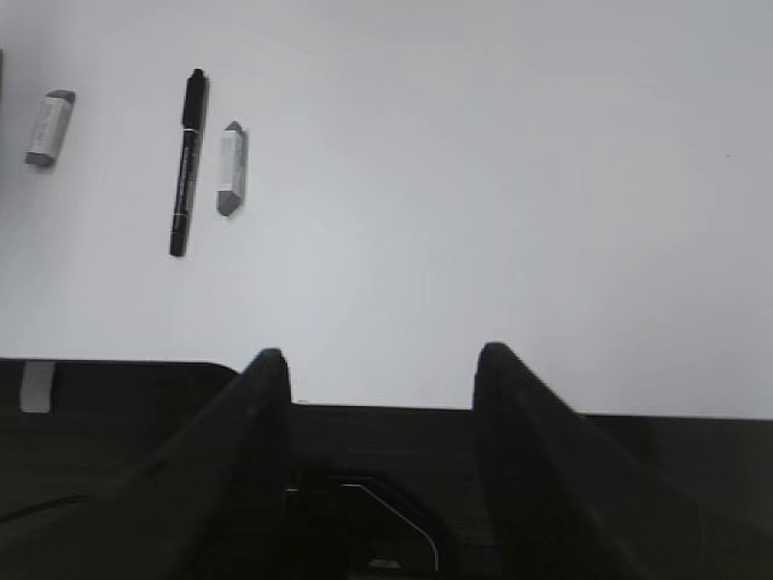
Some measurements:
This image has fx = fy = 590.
Measured from the fingertips, the pen located at x=197, y=83 is 14.3 in away.
The off-center distance of the eraser located at x=232, y=144 from the gripper centerline is 3.7 in to the left.
Projected onto the approach axis, the distance from the fingertips to the eraser located at x=232, y=144 comes to 11.7 in.
